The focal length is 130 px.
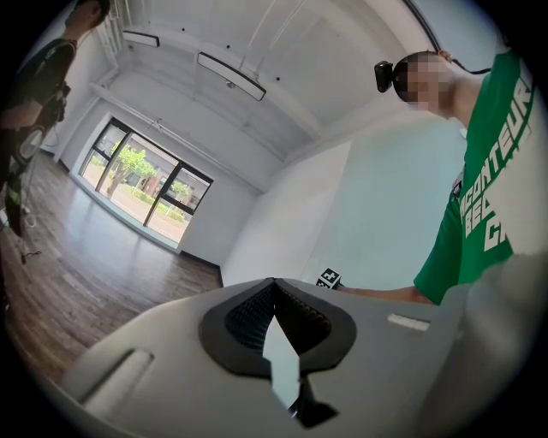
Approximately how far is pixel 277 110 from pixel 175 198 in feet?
9.35

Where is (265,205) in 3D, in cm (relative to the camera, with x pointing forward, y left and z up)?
(240.7, 17.5, 20.0)

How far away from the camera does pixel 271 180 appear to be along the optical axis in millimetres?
2973

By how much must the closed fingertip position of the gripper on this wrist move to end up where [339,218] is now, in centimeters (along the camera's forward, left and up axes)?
(79.0, -47.8, 3.7)

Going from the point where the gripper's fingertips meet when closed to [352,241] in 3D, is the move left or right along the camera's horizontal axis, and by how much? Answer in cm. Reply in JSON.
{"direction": "right", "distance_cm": 48.0}

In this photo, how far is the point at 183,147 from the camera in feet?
7.62

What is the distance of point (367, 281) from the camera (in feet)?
1.72

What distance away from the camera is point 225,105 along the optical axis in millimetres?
2235

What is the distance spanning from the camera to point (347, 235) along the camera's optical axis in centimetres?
77.6

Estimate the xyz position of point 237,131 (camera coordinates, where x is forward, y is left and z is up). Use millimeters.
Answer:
(2592, 844, 1963)

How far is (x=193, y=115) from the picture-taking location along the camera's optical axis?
2124mm

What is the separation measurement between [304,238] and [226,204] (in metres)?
2.12

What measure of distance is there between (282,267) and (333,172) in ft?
3.58

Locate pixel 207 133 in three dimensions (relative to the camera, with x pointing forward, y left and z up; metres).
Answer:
(2.309, 1.435, 1.800)

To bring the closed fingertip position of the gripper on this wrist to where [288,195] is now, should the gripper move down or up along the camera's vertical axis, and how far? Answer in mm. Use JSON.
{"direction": "up", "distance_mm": 351}

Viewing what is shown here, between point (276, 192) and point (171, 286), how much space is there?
2.21 metres

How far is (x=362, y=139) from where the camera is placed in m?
1.11

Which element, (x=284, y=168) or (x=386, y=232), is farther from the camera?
(x=284, y=168)

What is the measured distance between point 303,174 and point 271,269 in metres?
1.33

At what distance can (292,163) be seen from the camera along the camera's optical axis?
2455 millimetres

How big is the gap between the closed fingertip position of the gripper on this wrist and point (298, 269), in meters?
0.95

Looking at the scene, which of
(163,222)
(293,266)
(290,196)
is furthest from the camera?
(163,222)

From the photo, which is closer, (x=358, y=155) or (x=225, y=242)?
(x=358, y=155)

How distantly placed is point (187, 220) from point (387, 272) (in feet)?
10.56

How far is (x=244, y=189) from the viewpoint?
2876 millimetres

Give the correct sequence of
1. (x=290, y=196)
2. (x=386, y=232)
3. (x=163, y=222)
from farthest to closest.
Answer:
(x=163, y=222), (x=290, y=196), (x=386, y=232)

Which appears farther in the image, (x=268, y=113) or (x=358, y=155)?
(x=268, y=113)
